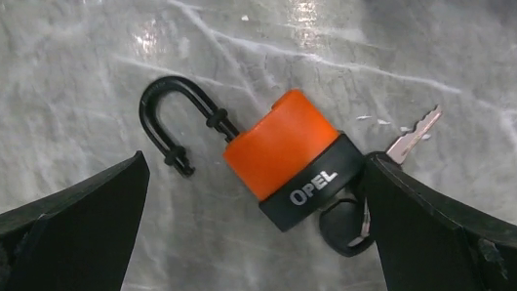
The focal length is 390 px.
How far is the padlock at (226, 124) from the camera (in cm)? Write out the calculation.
Real size ≈ 9.1 cm
Edge pixels: (152, 83), (341, 189)
Apparent size = √((341 - 152)² + (189 - 83)²) = 217 px
Distance from the camera = focal length · real size / apparent size = 390 · 9.1 / 217 = 16.4 cm
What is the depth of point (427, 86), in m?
0.168
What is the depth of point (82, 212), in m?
0.100
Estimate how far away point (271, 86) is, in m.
0.168
